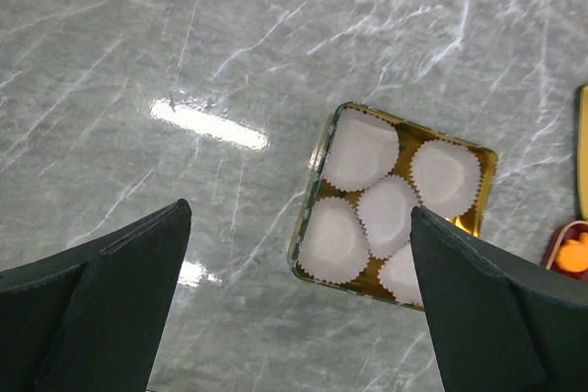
how much to nudge the hand left or right for the gold tin at pixel column 412, row 134
Tell me briefly.
=> 4.1 inches to the right, approximately.
The orange fish-shaped cookie at pixel column 575, row 258 — left of the gripper or not? (Y/N)
=> N
What is the depth gap between the gripper fingertips and the gold tin at pixel column 412, row 134, along the approach direction only? Tell me briefly.
=> 7.9 inches in the pointing direction.
